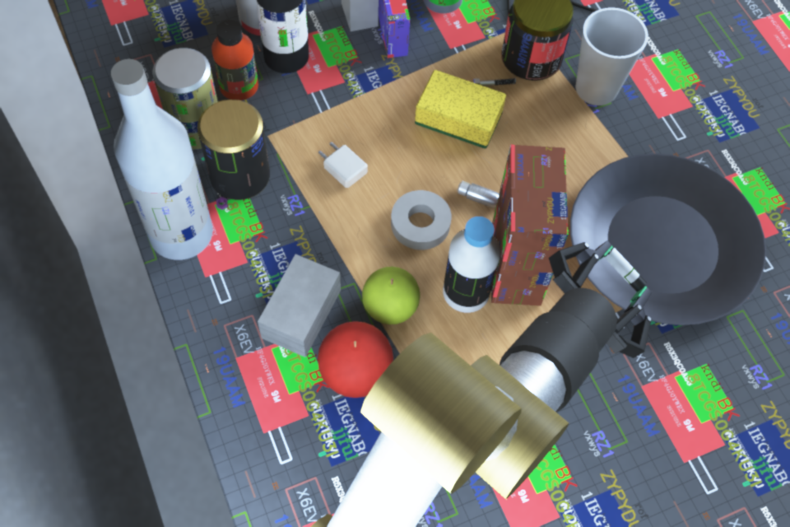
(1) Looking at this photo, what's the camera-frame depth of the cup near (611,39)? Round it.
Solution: 125 centimetres
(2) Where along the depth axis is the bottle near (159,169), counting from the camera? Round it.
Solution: 99 centimetres
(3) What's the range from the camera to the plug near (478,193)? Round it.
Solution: 119 centimetres
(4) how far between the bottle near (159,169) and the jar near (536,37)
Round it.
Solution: 51 centimetres
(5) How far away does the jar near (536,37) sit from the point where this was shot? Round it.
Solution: 122 centimetres
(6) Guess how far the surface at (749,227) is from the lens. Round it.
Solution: 118 centimetres
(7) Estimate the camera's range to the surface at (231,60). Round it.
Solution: 120 centimetres
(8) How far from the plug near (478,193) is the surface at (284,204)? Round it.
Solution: 24 centimetres
